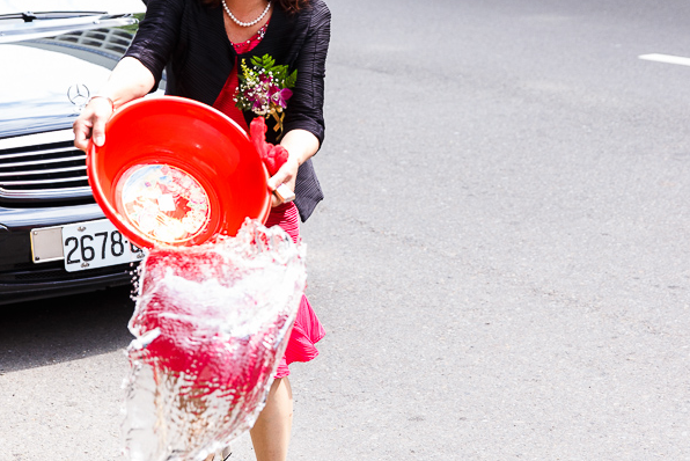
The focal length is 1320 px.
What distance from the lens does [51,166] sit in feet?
14.9

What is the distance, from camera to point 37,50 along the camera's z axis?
5.11 m

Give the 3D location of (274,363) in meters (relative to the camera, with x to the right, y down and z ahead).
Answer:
(-0.14, 0.27, 2.77)

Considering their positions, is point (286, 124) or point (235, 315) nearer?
point (235, 315)

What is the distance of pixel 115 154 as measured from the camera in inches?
109

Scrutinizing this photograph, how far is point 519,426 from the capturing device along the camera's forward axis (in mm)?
3861

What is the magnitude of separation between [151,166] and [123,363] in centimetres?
181

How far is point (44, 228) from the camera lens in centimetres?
443

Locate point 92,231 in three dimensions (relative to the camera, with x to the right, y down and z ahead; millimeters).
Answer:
(-850, 1, 4486)

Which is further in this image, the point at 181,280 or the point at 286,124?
the point at 286,124

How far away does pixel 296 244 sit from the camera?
2.91 meters

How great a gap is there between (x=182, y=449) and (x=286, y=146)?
28.6 inches

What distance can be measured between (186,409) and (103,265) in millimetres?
1877

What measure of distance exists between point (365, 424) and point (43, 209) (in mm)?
1360

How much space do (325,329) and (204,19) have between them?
1851 mm

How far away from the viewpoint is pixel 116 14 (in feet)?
18.5

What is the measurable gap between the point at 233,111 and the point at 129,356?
68 cm

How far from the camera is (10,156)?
14.8 ft

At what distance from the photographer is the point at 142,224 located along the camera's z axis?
2751 mm

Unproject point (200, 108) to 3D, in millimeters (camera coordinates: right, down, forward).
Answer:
(-297, -252, 2731)
